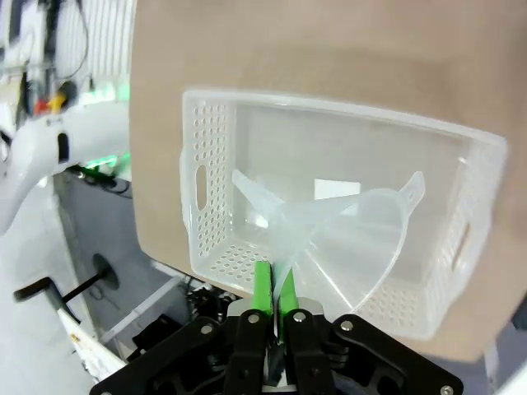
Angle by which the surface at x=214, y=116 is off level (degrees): 87 deg
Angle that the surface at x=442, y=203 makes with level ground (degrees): 1 deg
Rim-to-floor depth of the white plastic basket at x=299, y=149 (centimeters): 7.5 cm
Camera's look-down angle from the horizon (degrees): 57 deg
